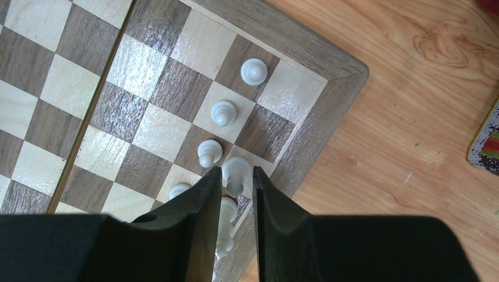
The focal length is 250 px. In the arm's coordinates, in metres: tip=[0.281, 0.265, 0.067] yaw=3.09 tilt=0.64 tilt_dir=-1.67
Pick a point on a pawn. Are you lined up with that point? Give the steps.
Pawn: pixel (209, 151)
Spot straight below the gripper: (237, 163)
Gap right in the image ~ -0.018 m
Gap up in the image ~ 0.009 m
Image right, in the arm's axes = (cos(yaw), sin(yaw)) = (cos(3.09), sin(3.09)) = (-0.999, 0.052)
Image up, in the arm's axes = (-sin(yaw), cos(yaw)) = (-0.052, -0.999)
Move = gap right * image right + gap up * image up = -0.018 * (-0.999, 0.052) + 0.009 * (-0.052, -0.999) = (0.018, -0.010) m
New position = tip + move = (0.281, 0.265) + (0.018, -0.010) = (0.299, 0.255) m
Length of the move = sqrt(0.018**2 + (-0.010)**2) = 0.021 m
Lined up (within 0.02 m)? 0.021 >= 0.02, so no
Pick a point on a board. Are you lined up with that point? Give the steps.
Board: pixel (320, 61)
Spot straight below the gripper: (237, 163)
Gap right in the image ~ 0.051 m
Gap up in the image ~ 0.064 m
Image right, in the arm's axes = (cos(yaw), sin(yaw)) = (cos(3.09), sin(3.09)) = (-0.999, 0.052)
Image up, in the arm's axes = (-sin(yaw), cos(yaw)) = (-0.052, -0.999)
Move = gap right * image right + gap up * image up = 0.051 * (-0.999, 0.052) + 0.064 * (-0.052, -0.999) = (-0.054, -0.061) m
New position = tip + move = (0.281, 0.265) + (-0.054, -0.061) = (0.227, 0.204) m
Length of the move = sqrt((-0.054)**2 + (-0.061)**2) = 0.081 m
Lined up (within 0.02 m)? 0.081 >= 0.02, so no
